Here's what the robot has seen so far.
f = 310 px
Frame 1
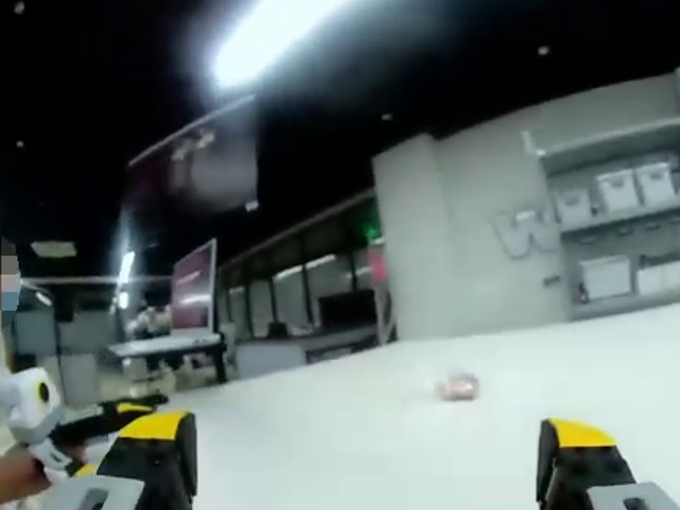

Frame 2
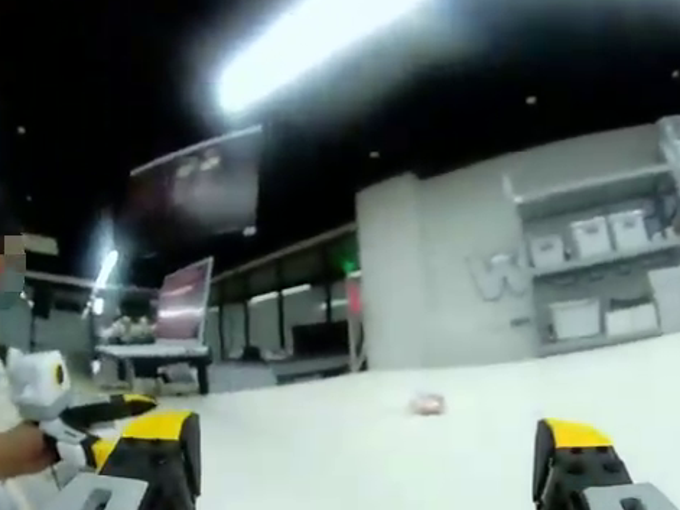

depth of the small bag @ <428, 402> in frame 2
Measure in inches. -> The small bag @ <428, 402> in frame 2 sits about 18.8 in away.
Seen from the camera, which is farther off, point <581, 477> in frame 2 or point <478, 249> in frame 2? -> Point <478, 249> in frame 2, it's more distant.
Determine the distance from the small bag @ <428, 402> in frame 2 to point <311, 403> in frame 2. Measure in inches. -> Somewhere around 11.4 in.
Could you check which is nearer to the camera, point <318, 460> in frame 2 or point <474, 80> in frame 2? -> Point <318, 460> in frame 2, by the look of it.
